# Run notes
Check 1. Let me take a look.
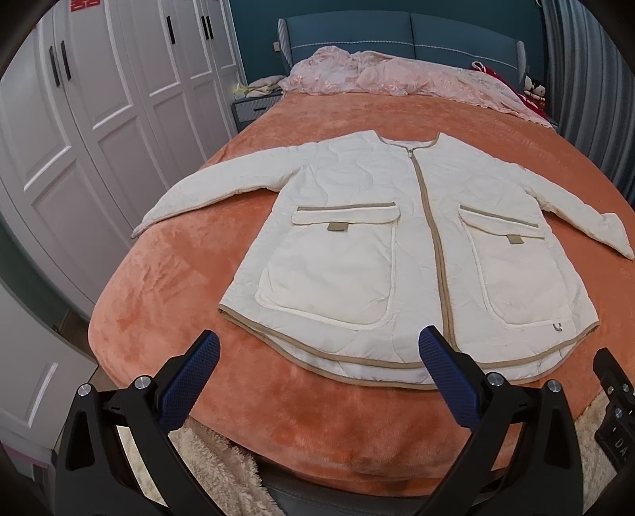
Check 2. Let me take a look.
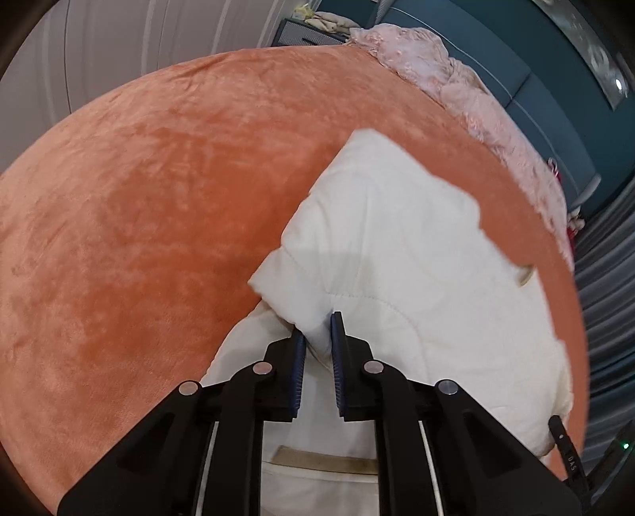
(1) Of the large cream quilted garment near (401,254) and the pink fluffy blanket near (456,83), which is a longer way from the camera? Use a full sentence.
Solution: Of the large cream quilted garment near (401,254) and the pink fluffy blanket near (456,83), the one sitting further away is the pink fluffy blanket.
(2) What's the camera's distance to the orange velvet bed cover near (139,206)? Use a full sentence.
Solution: The orange velvet bed cover near (139,206) appears at a camera distance of 13.0 cm.
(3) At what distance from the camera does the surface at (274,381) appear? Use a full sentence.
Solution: The camera is separated from the surface at (274,381) by 7.2 cm.
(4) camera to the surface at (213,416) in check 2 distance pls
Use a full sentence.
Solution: Looking through the camera, the surface at (213,416) in check 2 is about 6.0 cm away.
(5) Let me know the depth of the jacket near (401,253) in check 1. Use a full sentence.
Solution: From where the picture was taken, the jacket near (401,253) in check 1 is about 29.4 cm away.
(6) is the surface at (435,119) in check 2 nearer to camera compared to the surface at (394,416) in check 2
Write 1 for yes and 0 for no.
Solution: 0
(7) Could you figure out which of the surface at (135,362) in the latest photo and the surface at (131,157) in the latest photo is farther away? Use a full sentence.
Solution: Of the surface at (135,362) in the latest photo and the surface at (131,157) in the latest photo, the one with the larger depth is the surface at (131,157) in the latest photo.
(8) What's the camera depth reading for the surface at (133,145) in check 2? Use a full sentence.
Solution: Seen from the camera, the surface at (133,145) in check 2 lies at a depth of 14.5 cm.
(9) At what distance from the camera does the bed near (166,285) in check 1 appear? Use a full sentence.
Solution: Seen from the camera, the bed near (166,285) in check 1 lies at a depth of 32.1 cm.
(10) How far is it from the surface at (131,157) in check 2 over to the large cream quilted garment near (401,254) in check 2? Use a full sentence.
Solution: The distance from the surface at (131,157) in check 2 to the large cream quilted garment near (401,254) in check 2 is 22.9 cm.
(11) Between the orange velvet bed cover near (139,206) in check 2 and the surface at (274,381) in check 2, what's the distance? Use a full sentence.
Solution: The segment joining the orange velvet bed cover near (139,206) in check 2 and the surface at (274,381) in check 2 has a length of 14.2 cm.
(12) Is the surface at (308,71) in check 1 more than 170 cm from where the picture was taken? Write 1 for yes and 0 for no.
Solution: 0
